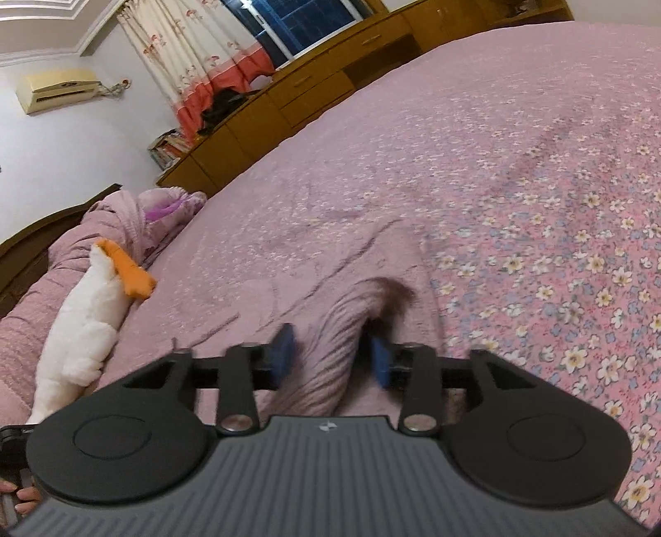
camera to point [385, 405] distance pls
[centimetres] Use a full sentence.
From the viewpoint of this photo, point [385, 405] is 11.4cm away.
please estimate depth for point [473, 151]
[centimetres] Use a full sentence.
The distance between the lens and point [473, 151] is 23.6cm.
Which one is less deep in the scene, point [553, 67] or point [482, 333]? Use a full sentence.
Comparing how far point [553, 67] and point [482, 333] are from the camera, the nearer is point [482, 333].
Checking: how far is point [241, 409] from my camera right now? [centimetres] Use a full sentence.
Seen from the camera, point [241, 409] lies at a depth of 6.1cm.
